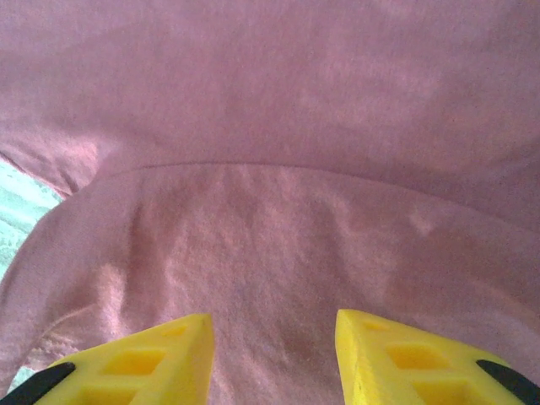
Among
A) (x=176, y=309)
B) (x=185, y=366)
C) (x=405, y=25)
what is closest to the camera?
(x=185, y=366)

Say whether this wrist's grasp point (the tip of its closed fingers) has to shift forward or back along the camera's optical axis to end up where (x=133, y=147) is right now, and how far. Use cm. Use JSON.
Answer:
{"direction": "forward", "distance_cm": 2.3}

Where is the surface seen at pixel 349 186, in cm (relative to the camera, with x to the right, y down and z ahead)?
(2.3, -0.5, 9.7)

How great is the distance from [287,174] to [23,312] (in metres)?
0.10

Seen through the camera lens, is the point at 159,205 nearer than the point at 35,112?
Yes

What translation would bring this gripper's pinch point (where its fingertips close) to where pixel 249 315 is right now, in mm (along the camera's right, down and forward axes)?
(-8, 1, 13)

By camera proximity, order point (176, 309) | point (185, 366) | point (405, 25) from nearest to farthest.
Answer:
point (185, 366)
point (405, 25)
point (176, 309)

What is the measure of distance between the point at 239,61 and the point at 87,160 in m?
0.07

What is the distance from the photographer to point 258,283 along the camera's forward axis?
10.5 centimetres

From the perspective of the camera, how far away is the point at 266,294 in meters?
0.10

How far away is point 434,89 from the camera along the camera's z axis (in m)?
0.09

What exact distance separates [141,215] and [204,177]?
0.95 inches

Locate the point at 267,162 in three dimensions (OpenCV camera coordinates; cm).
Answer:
(-0.1, -1.3, 10.4)

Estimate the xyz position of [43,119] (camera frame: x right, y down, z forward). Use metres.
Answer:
(-0.091, -0.033, 0.130)

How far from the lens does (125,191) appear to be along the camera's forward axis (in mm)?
110

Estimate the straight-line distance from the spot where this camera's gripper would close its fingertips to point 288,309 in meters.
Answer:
0.01

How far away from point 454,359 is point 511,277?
3.6 cm

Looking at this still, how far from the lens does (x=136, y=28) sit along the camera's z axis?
0.374ft

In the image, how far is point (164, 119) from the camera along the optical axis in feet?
0.37

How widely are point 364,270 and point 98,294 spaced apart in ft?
0.28

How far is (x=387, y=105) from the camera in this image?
3.66 inches

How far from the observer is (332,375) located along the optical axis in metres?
0.10

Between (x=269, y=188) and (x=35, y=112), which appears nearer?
(x=269, y=188)

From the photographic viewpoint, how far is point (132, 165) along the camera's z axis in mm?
115

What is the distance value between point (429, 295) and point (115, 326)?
0.337ft

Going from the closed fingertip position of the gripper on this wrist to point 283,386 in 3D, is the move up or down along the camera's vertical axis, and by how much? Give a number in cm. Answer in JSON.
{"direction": "down", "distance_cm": 2.3}
